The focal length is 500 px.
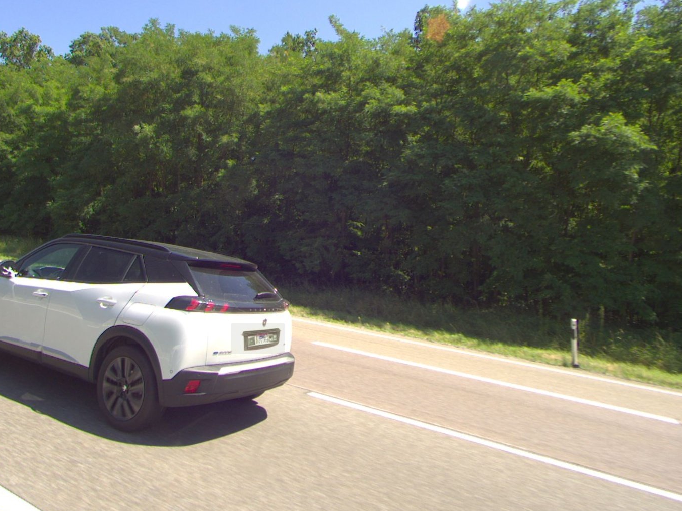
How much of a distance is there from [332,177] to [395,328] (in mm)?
9533

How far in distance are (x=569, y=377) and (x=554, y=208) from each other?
921 cm

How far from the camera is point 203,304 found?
12.1ft

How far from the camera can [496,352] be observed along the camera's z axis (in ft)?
44.4

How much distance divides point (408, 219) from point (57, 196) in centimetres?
2280

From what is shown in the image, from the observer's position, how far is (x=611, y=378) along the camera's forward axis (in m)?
11.6

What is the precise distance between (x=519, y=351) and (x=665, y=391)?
3.91m

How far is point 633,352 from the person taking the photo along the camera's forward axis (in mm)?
15012

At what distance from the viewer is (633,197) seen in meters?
16.8

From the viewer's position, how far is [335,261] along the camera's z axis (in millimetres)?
22515

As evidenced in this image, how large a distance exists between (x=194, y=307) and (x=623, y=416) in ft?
22.1

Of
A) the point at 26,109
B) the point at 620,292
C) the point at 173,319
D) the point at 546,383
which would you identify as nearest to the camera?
the point at 173,319

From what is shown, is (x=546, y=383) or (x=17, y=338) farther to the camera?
(x=546, y=383)

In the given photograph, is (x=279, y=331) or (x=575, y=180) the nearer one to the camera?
(x=279, y=331)

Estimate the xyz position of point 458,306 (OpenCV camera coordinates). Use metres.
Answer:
(4.89, 2.09, 21.47)

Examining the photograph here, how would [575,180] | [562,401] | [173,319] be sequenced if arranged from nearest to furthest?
[173,319] → [562,401] → [575,180]

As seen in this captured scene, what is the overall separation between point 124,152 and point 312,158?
1222 cm

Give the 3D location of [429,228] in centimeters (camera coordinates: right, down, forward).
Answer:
(421, -125, 2438)

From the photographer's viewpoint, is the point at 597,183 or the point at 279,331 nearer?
the point at 279,331

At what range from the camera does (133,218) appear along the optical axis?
1087 inches

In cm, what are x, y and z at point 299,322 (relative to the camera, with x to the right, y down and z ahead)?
(-29, 45, 342)

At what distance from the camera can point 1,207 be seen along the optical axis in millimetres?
38290

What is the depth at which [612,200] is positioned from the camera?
16484 mm
